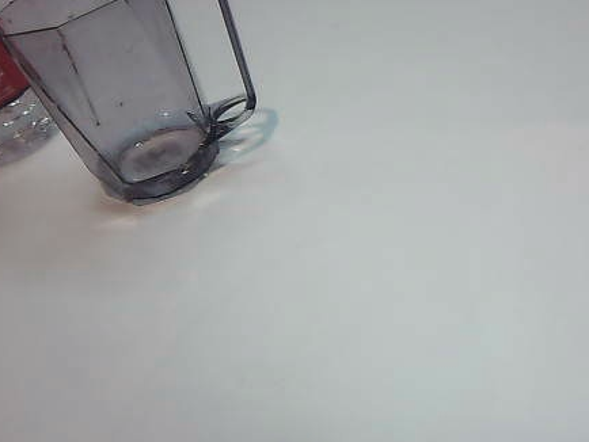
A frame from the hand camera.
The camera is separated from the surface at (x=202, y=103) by 340 millimetres.
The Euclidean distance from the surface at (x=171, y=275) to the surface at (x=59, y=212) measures 106 millimetres.
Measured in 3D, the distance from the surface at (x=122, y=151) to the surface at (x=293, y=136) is 92 millimetres.
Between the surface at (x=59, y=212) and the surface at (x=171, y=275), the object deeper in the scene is the surface at (x=59, y=212).
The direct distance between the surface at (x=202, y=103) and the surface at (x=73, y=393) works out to 161 millimetres.
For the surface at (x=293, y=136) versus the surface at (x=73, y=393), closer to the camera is the surface at (x=73, y=393).
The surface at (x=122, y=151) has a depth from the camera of 322 millimetres.
